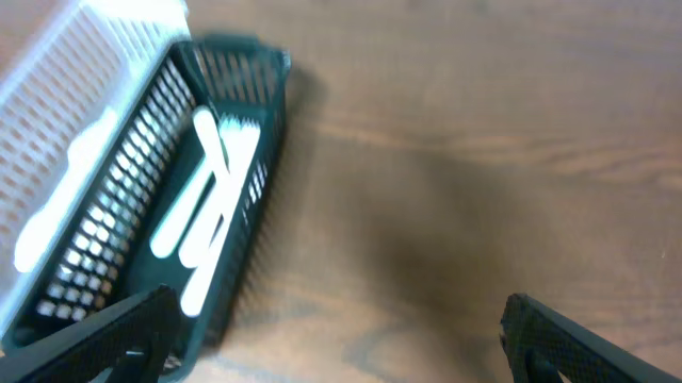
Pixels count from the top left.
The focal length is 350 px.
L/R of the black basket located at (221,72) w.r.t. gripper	left
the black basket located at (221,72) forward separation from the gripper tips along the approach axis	12.2 in
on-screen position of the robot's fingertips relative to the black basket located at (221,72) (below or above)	below
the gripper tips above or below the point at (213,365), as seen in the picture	above
